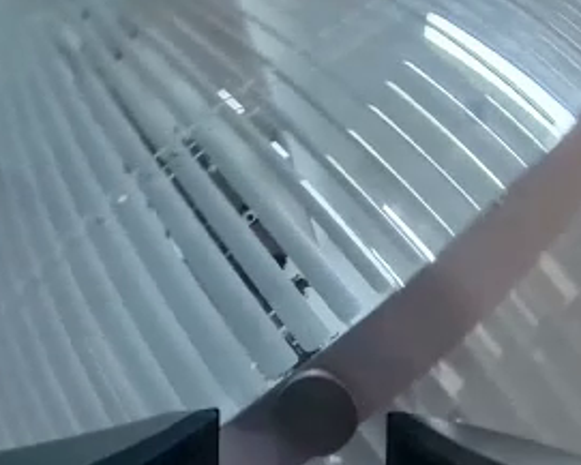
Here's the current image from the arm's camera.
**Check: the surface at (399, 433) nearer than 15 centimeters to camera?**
Yep

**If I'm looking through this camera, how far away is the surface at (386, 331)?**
It's roughly 12 centimeters from the lens.

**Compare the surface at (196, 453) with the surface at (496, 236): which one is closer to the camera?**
The surface at (196, 453) is in front.

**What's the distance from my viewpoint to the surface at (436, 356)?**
It's about 12 centimeters away.

